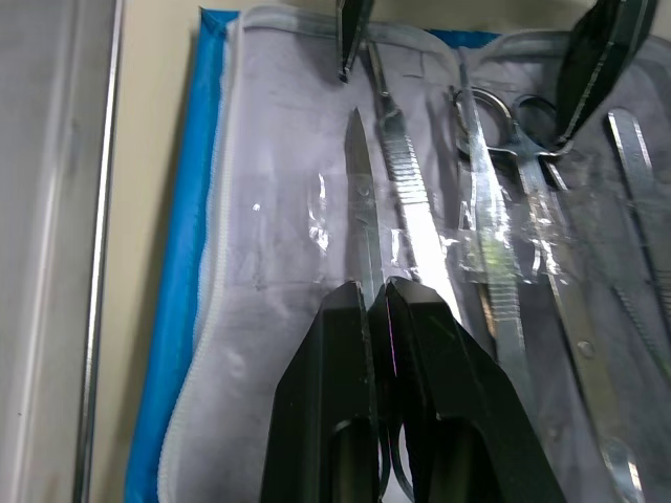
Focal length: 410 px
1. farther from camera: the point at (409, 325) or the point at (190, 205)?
That's the point at (190, 205).
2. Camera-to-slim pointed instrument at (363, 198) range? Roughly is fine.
Estimated at 13 centimeters.
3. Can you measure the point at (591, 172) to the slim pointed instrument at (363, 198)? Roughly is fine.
That's roughly 8 centimeters.
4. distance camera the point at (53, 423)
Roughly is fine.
I'd say 11 centimeters.
